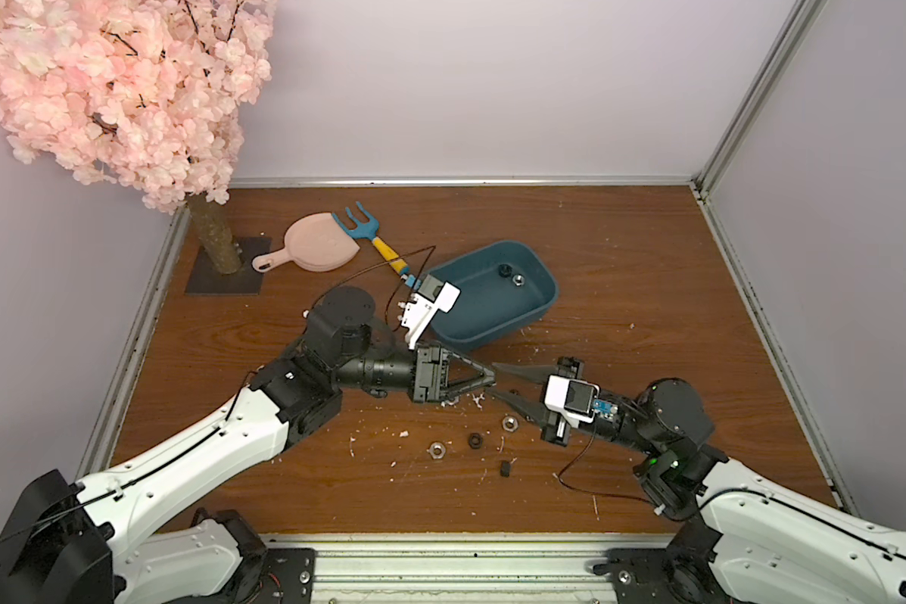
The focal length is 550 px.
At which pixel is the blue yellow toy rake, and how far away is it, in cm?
(362, 225), 114.8 cm
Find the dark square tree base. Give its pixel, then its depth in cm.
(247, 279), 107.3 cm
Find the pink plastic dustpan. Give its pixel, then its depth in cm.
(314, 242), 113.5 cm
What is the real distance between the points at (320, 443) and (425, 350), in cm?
37.3
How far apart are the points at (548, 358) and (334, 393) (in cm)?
49.3
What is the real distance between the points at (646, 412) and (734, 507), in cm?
11.8
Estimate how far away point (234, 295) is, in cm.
106.4
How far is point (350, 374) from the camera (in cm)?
61.8
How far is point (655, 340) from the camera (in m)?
0.980
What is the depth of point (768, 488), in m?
0.548
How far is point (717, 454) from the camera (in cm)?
60.6
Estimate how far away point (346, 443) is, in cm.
87.4
